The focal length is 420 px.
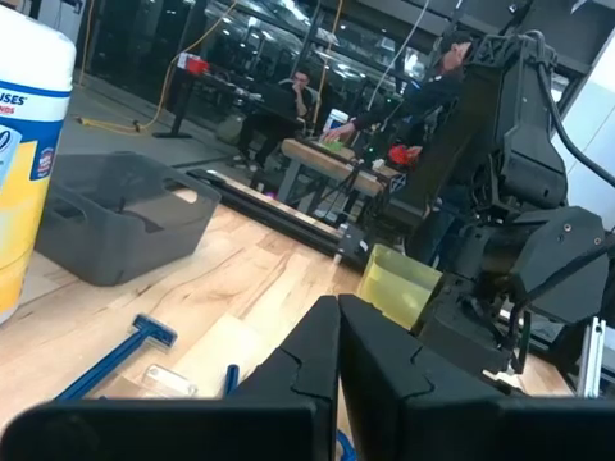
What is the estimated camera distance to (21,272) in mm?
288

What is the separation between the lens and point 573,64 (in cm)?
345.5

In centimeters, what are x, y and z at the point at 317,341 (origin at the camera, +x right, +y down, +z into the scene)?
(0.2, 2.1, 7.7)

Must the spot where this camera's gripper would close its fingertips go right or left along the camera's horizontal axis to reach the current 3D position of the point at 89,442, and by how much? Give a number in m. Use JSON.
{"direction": "left", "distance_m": 0.028}

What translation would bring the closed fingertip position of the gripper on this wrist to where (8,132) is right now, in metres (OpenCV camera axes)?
(-0.177, -0.075, 0.120)

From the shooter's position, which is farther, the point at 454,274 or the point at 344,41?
the point at 344,41

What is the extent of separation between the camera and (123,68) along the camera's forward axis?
4.209 meters

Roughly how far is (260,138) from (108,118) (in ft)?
4.503

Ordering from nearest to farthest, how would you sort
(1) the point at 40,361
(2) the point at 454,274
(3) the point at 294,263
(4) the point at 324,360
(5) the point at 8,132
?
(4) the point at 324,360 < (5) the point at 8,132 < (1) the point at 40,361 < (2) the point at 454,274 < (3) the point at 294,263

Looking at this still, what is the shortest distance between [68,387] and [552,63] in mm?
553

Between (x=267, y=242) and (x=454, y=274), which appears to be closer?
(x=454, y=274)

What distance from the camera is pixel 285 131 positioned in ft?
11.617

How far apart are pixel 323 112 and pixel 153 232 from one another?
3.407 meters

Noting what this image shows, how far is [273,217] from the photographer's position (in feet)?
2.433

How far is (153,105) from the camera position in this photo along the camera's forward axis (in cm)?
403.9

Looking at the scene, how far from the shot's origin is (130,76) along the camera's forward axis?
13.822 feet

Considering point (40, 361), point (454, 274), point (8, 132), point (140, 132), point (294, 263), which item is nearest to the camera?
point (8, 132)

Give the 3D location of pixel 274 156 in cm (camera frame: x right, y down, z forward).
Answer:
(-28.0, -63.1, 356.8)

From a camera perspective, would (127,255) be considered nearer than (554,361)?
Yes

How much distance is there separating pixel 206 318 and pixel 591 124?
160.76 inches

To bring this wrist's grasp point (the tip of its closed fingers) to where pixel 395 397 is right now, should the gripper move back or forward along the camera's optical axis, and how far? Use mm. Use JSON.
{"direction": "back", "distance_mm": 49}

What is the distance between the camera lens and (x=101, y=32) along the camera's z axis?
419.1 cm

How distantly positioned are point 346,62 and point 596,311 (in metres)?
3.803

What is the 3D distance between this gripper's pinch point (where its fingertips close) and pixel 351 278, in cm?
56.8

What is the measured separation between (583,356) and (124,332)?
2.152ft

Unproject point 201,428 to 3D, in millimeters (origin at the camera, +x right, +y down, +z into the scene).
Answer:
(-9, 17, 35)

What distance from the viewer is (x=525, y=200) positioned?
0.353 m
